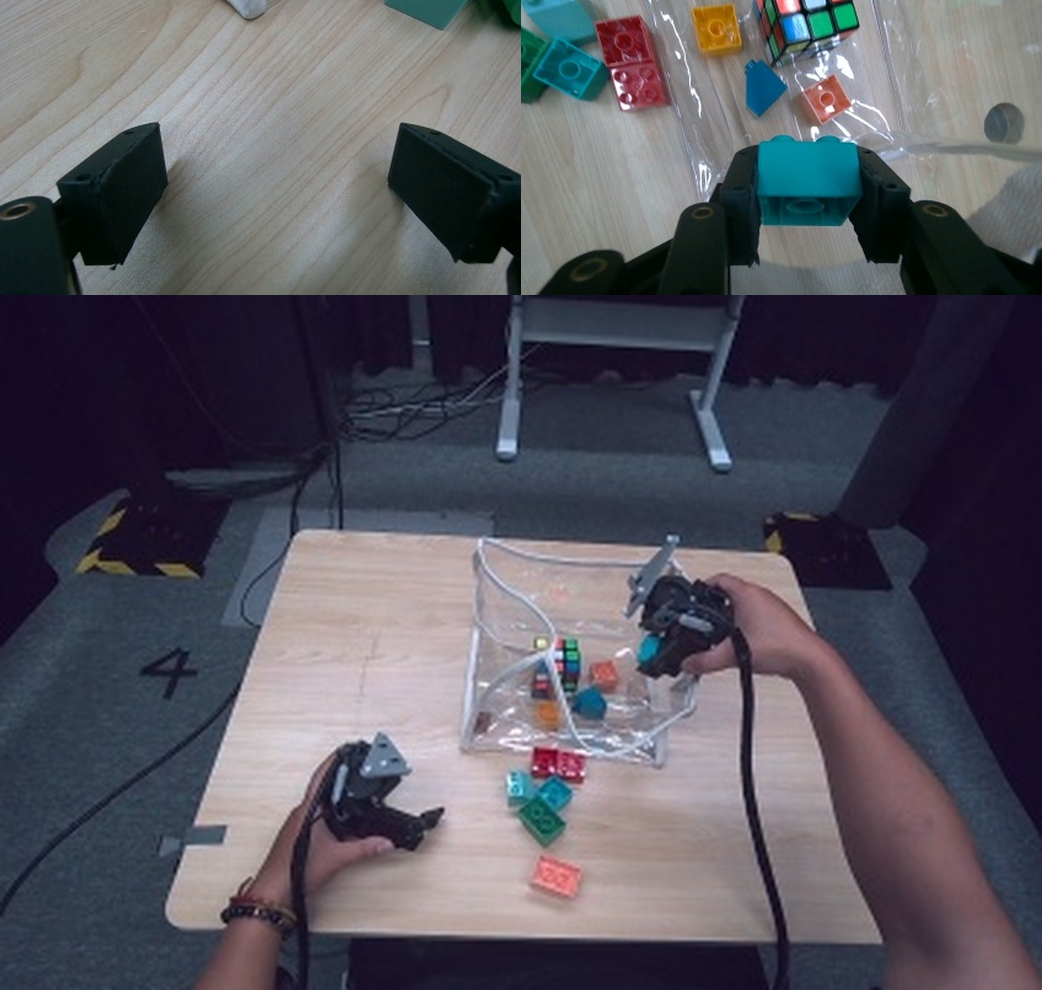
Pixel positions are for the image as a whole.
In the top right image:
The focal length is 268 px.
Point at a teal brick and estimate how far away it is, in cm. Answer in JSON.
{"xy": [809, 183], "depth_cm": 8.7}
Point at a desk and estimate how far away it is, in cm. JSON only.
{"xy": [594, 180], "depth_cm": 21.0}
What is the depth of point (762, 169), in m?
0.09
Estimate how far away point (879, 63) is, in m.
0.25
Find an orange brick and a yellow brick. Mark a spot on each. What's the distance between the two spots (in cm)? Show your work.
Orange brick: pixel (824, 97), depth ≈ 21.8 cm
Yellow brick: pixel (717, 28), depth ≈ 20.3 cm
Gap across the image ≈ 9.8 cm
Depth gap = 21.8 − 20.3 = 1.5 cm
Straight-line distance = √(gap across the image² + depth gap²) = √(9.8² + 1.5²) = 9.9 cm
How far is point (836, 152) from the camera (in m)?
0.09
